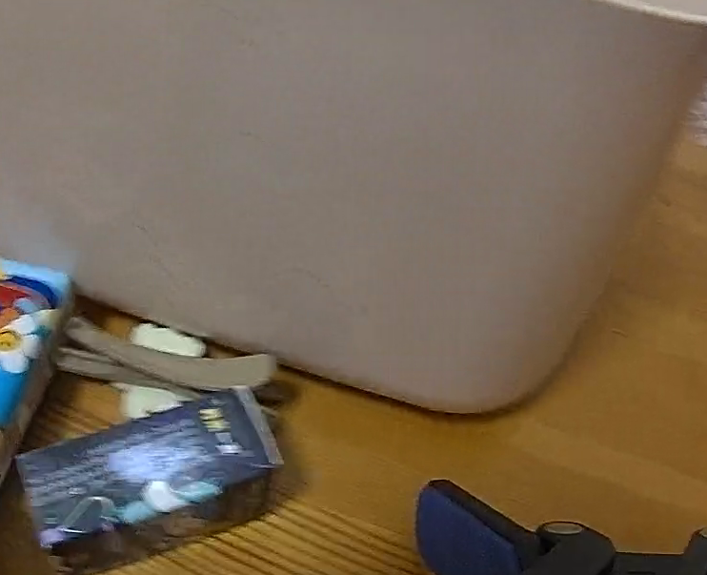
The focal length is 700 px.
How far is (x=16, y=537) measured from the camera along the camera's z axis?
0.458 ft

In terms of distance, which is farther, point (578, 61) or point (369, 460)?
point (369, 460)

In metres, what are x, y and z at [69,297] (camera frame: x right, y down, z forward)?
(-0.074, 0.002, 0.177)

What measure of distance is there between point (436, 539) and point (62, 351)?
0.337 ft

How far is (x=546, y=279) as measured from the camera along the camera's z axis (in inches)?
5.70

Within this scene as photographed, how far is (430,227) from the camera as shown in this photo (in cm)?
13.7

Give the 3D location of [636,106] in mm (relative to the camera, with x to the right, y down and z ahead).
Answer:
(50, -31, 114)

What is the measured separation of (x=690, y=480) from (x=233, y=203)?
14.9 centimetres

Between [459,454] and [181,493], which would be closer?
[181,493]

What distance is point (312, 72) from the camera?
119 mm

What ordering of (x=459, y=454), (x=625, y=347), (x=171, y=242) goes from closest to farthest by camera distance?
(x=171, y=242) < (x=459, y=454) < (x=625, y=347)

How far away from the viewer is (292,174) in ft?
0.446

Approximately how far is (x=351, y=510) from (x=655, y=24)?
122 millimetres

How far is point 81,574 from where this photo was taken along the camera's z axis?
0.135 m

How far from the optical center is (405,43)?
111 millimetres

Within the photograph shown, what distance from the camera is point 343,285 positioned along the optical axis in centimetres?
15.4

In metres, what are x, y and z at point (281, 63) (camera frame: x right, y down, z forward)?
(-0.011, -0.038, 0.119)

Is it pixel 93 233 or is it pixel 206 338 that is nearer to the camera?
pixel 93 233

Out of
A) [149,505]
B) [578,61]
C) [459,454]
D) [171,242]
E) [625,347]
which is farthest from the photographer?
[625,347]

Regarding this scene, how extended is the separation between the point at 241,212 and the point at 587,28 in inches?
3.09

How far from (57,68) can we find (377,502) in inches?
4.75

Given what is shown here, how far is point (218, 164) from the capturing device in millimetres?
139

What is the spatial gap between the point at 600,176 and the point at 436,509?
0.223ft
